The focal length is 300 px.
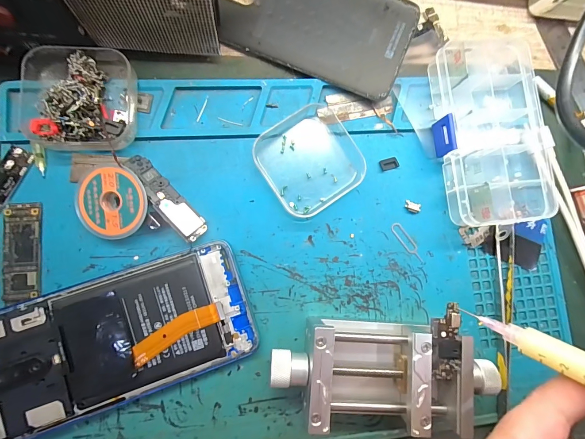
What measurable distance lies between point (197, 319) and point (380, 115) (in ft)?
0.622

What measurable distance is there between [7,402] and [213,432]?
0.383 feet

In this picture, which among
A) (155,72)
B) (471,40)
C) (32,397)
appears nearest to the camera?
(32,397)

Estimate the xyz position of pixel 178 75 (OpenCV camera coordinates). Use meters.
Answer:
(-0.080, -0.101, 0.210)

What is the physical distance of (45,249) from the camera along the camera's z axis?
0.185 metres

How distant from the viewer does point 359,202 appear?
213 millimetres

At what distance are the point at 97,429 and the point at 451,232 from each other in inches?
10.36

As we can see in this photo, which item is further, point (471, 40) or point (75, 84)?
point (471, 40)

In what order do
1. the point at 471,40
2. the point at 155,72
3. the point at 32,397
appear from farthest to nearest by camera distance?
the point at 471,40, the point at 155,72, the point at 32,397

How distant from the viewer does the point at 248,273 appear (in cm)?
19.9

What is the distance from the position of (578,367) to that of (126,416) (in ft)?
0.791

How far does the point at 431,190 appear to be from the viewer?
21.9 cm

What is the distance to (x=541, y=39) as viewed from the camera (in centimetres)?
25.0

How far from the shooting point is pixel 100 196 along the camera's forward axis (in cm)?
18.2

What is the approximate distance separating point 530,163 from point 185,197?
0.248 meters

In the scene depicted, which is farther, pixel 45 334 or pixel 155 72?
pixel 155 72

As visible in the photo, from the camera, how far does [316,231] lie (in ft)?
0.682

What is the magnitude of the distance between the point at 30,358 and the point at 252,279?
0.133 metres

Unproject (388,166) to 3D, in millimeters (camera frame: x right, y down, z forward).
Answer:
(70, -38, 217)

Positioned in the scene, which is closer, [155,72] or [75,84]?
[75,84]

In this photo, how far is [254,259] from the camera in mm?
201

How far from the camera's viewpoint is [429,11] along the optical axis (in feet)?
0.772

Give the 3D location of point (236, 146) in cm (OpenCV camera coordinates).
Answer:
(-3.9, -5.1, 20.8)
